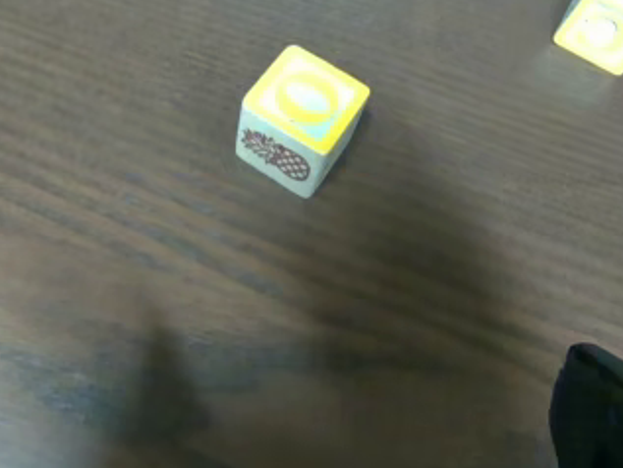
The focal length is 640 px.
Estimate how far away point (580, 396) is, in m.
0.09
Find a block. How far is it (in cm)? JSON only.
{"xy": [305, 99], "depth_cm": 19.2}
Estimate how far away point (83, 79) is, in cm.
22.4
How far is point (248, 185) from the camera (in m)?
0.21
